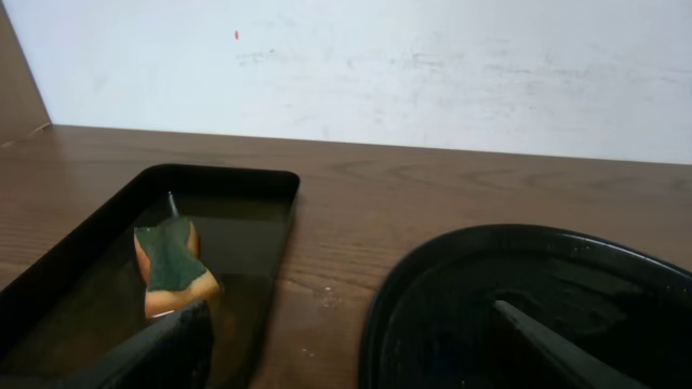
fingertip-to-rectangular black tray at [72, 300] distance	31 centimetres
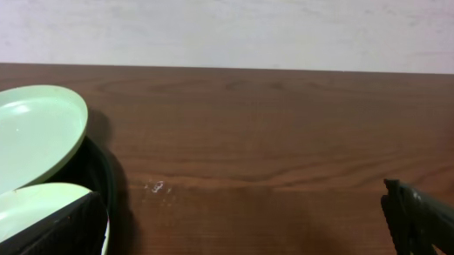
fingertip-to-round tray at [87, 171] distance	30 centimetres
